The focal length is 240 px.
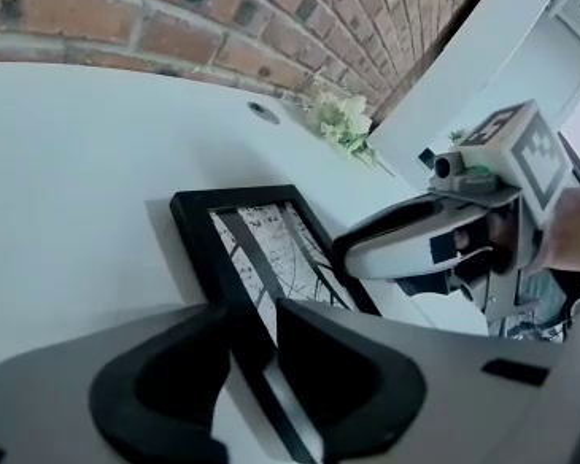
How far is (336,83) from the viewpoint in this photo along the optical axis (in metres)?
0.573

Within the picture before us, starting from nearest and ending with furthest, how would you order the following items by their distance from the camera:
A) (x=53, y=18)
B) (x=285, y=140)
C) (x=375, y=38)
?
(x=53, y=18)
(x=285, y=140)
(x=375, y=38)

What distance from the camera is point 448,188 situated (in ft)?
0.618

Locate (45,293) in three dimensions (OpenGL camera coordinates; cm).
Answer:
(-10.0, -3.2, -7.2)

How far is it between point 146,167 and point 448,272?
24.6 centimetres

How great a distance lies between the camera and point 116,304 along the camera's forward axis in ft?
0.305

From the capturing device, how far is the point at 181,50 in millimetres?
214

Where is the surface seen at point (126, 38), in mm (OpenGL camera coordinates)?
(-163, 192, -156)

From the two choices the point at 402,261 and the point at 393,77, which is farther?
the point at 393,77

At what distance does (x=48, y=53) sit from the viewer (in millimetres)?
109

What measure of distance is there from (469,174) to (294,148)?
0.719ft

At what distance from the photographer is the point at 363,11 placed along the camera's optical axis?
1.244 ft

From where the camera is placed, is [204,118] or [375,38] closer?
[204,118]

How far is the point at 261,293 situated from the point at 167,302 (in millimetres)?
54

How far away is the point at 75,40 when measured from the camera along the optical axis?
0.120 m

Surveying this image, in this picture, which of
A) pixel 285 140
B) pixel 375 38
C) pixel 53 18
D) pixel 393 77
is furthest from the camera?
pixel 393 77

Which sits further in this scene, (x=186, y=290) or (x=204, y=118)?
(x=204, y=118)

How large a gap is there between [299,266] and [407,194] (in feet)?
1.780

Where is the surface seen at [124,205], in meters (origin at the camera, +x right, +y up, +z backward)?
(-0.096, 0.012, -0.119)

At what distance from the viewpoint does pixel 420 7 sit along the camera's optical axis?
0.514 metres

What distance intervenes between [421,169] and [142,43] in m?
1.244

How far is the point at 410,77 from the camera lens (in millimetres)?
1013

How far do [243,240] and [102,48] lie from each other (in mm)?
238
